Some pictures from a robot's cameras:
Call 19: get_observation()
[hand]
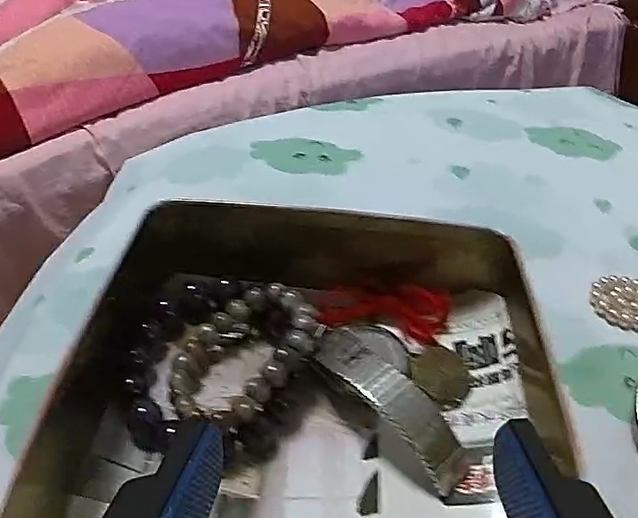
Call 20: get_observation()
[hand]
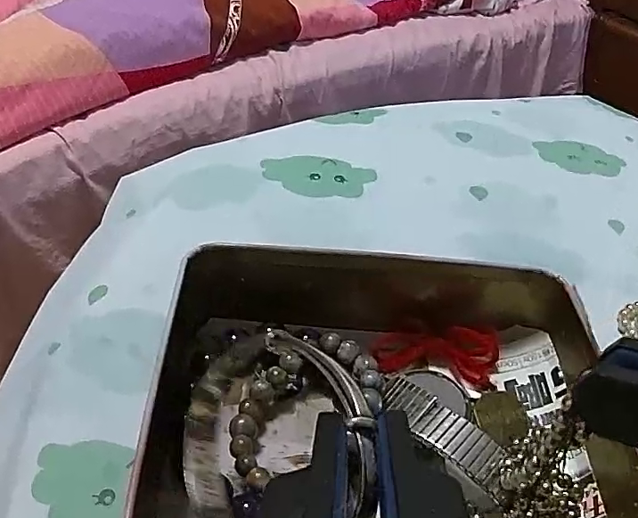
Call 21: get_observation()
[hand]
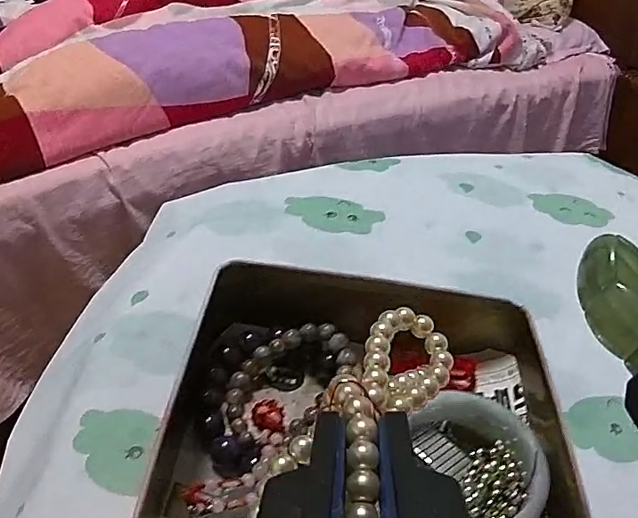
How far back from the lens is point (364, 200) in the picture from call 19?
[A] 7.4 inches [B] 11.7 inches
B
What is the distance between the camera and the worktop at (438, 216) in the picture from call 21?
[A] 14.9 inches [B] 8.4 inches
A
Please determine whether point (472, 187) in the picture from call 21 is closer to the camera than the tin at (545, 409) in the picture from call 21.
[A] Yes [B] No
B
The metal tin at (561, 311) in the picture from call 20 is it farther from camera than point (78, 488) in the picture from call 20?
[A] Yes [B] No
A
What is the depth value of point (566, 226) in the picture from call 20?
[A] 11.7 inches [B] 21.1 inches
A
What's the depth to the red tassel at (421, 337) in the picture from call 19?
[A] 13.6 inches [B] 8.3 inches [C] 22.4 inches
B
